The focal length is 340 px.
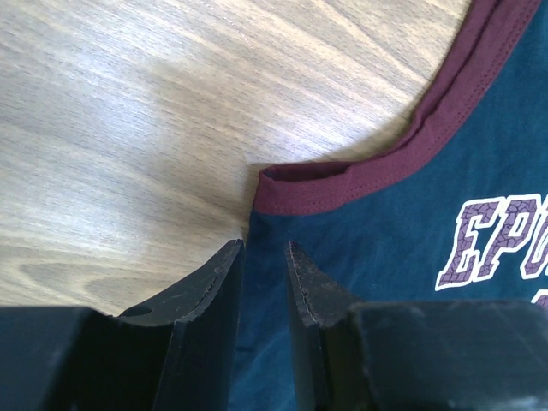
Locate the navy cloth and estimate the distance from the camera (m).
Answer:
(385, 232), 0.180 m

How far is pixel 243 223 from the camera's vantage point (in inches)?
6.52

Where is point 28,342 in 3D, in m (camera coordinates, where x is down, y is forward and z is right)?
(0.013, 0.032, -0.024)

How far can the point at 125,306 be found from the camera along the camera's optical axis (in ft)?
0.541

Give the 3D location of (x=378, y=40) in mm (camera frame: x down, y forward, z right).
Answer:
(-78, 153, 47)

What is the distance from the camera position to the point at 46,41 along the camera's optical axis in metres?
0.126

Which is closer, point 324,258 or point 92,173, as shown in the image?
point 92,173

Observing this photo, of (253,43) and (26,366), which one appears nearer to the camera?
(26,366)

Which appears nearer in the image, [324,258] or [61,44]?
[61,44]

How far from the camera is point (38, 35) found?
125mm

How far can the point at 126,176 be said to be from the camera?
0.147 m

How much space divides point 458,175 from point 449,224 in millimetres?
29

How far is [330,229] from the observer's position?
17.2cm

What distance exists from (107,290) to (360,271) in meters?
0.130

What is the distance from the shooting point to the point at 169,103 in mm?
142

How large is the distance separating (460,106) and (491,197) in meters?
0.058

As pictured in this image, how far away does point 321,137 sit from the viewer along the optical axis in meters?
0.161

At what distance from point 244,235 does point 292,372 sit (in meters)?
0.089
